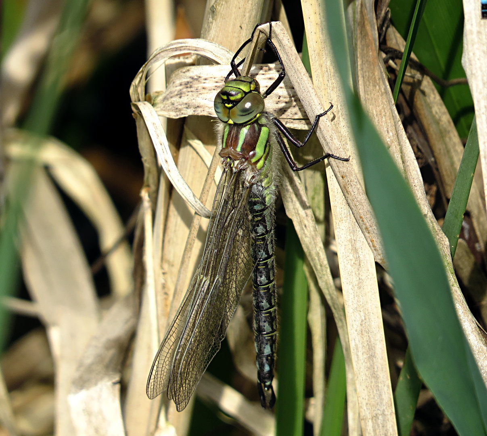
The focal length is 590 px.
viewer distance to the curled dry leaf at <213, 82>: 104 mm
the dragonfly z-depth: 115 mm
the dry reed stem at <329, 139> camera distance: 95 mm
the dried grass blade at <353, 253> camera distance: 94 mm
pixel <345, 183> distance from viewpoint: 93 mm
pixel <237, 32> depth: 100 mm
